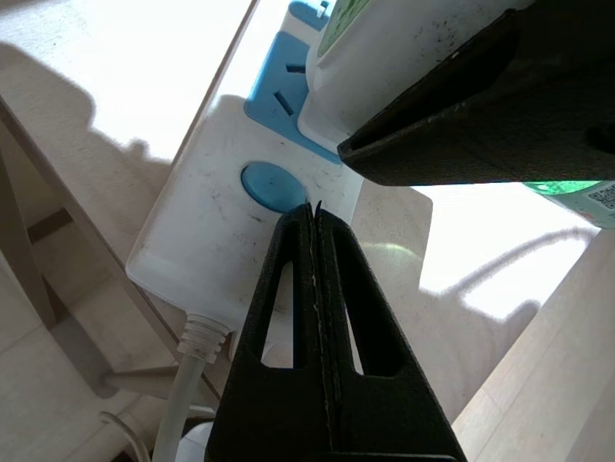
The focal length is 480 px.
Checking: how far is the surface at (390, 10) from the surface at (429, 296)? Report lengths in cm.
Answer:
14.5
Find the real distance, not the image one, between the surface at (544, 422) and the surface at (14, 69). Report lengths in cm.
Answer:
136.5
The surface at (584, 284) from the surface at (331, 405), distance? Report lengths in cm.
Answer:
153.4
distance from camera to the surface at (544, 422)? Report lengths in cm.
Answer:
120.7
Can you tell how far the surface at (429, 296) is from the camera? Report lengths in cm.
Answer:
20.9
